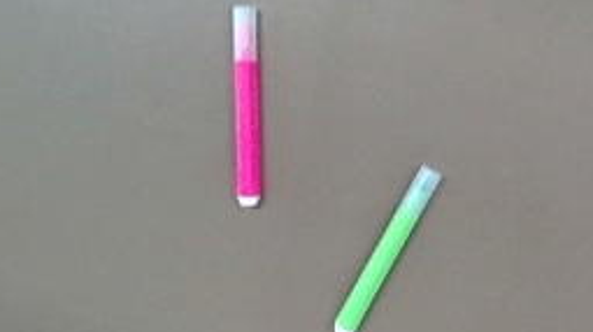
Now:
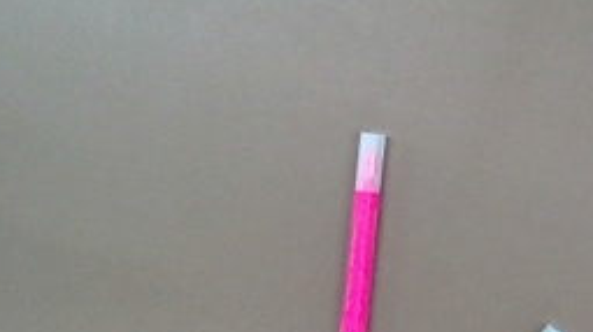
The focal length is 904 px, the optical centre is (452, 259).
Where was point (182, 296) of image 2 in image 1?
[90, 177]
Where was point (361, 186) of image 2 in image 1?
[239, 57]
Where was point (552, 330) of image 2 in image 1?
[426, 170]
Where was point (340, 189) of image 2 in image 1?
[220, 60]
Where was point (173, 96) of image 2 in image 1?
out of view
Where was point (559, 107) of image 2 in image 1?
out of view
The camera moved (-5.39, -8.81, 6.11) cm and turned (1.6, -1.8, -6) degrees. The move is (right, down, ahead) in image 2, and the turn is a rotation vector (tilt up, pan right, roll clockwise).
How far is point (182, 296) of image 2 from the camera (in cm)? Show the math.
Same point in image 1: (90, 177)
Lens distortion: small
With the camera's turn undone = (90, 177) rotated by (-1.6, 1.8, 6) degrees = (132, 168)
Shift in y = 168 - 296 = -128 px
Pixels from centre = 168 - 259 = -91 px
Depth = (focal length × move down - pixels from centre × move ahead) / shift = (904 × (-8.81) - (-91) × 6.11) / (-128) = (-7964.24 - (-556.01)) / (-128) = -7408.23 / (-128) = 57.9 cm
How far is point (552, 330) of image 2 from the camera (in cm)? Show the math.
Same point in image 1: (426, 170)
Lens distortion: small
With the camera's turn undone = (426, 170) rotated by (-1.6, 1.8, 6) degrees = (462, 195)
Shift in y = 195 - 330 = -135 px
Pixels from centre = 195 - 259 = -64 px
Depth = (focal length × move down - pixels from centre × move ahead) / shift = (904 × (-8.81) - (-64) × 6.11) / (-135) = (-7964.24 - (-391.04)) / (-135) = -7573.2 / (-135) = 56.1 cm
